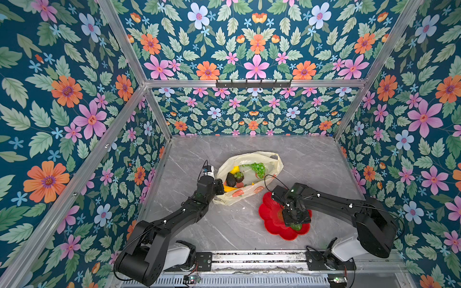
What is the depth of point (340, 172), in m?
1.050
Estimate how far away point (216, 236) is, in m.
0.829
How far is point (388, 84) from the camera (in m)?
0.832
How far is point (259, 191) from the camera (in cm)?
90.6
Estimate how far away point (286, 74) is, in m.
0.931
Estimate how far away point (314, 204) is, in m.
0.557
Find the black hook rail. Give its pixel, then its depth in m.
(246, 85), 0.939 m
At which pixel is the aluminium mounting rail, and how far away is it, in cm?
(224, 269), 73.7 cm
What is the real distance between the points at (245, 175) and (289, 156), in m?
0.317
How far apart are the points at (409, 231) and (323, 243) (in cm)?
34.5
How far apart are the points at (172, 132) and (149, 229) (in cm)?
91.3
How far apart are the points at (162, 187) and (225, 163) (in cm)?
39.7
